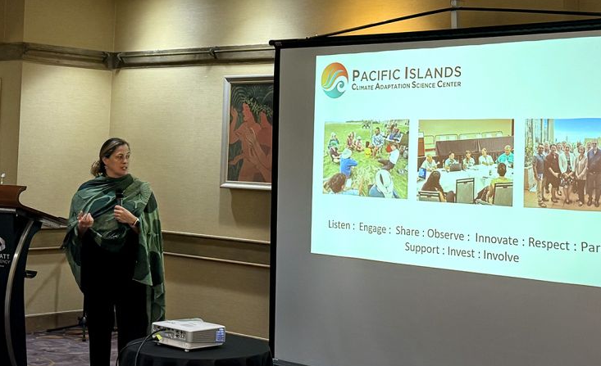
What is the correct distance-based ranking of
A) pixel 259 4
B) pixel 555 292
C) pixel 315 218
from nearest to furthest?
pixel 555 292, pixel 315 218, pixel 259 4

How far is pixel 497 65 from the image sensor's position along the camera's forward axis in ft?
16.2

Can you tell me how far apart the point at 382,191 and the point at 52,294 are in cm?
366

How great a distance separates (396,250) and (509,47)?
1.36 metres

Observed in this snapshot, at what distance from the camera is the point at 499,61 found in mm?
4919

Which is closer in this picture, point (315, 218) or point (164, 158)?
point (315, 218)

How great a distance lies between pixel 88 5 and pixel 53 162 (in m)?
1.47

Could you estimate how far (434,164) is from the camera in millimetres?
5141

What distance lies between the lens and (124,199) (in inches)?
213

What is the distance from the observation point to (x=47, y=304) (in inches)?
299

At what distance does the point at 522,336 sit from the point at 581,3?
6.90ft

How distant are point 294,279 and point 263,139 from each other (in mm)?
1508

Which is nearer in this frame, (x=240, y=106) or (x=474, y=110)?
(x=474, y=110)

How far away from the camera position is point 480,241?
4944mm

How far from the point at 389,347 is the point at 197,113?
2.94m

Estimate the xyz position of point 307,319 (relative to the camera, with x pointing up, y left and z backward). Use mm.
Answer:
(-884, -47, -5613)

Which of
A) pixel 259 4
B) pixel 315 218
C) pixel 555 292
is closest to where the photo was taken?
pixel 555 292

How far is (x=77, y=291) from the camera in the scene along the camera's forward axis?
7.84 metres

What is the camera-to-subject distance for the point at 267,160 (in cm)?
679

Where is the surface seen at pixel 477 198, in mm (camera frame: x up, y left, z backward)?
(-88, -1007, -4965)

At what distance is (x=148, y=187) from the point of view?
5501mm

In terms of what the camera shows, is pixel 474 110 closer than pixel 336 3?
Yes

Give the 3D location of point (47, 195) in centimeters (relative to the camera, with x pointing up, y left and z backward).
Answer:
(-11, 222, -753)
